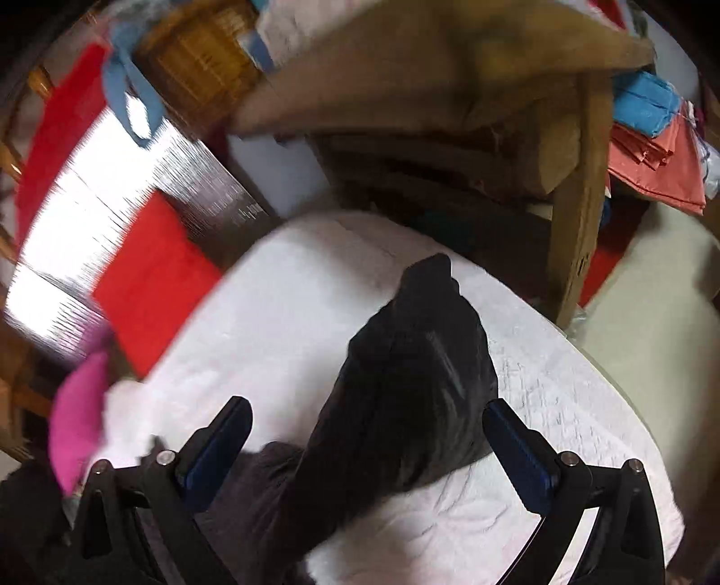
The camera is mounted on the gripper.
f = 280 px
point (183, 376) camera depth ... 45.1 cm
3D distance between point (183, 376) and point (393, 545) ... 47.5 cm
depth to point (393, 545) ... 17.8 cm
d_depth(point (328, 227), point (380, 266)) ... 11.7 cm
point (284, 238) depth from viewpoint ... 53.7 cm
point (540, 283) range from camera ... 36.2 cm
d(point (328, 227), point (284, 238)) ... 11.5 cm
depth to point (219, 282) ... 61.1 cm
